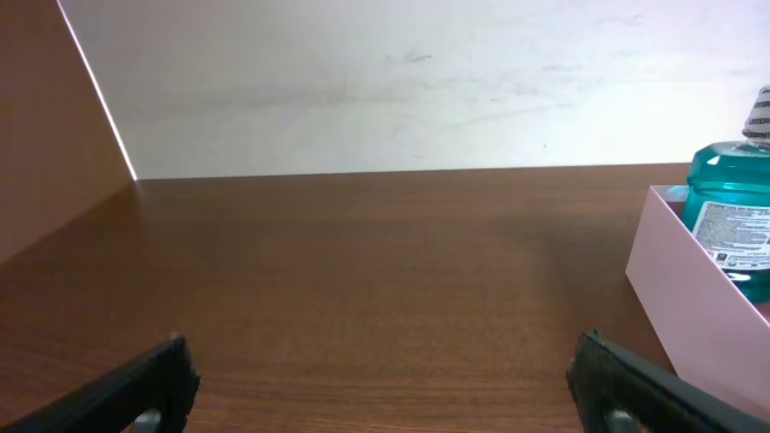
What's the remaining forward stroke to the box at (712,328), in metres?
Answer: 0.110 metres
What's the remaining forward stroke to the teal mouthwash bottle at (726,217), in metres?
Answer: 0.186 metres
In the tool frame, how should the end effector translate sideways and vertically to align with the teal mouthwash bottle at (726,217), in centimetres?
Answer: 25.2 centimetres to the right, 5.3 centimetres down
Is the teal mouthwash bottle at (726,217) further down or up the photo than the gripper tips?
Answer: Up
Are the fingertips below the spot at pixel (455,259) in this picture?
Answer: Yep
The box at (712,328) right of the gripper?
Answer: Yep
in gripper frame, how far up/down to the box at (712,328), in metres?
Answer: 0.091 metres down
